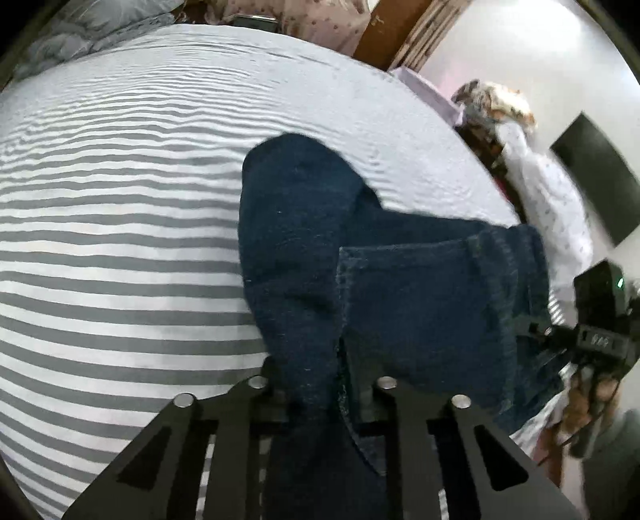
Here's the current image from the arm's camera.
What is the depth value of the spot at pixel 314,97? 0.344m
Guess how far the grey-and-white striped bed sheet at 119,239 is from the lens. 0.126m
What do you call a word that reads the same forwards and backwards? A palindrome
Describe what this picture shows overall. A black gripper holds a dark blue denim garment over a bed with a grey-and-white striped sheet, while a person's hand holds another device at the right.
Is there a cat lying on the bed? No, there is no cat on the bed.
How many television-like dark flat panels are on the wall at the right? One
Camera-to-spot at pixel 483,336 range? 0.152m
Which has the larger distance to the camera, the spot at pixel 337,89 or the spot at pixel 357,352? The spot at pixel 337,89
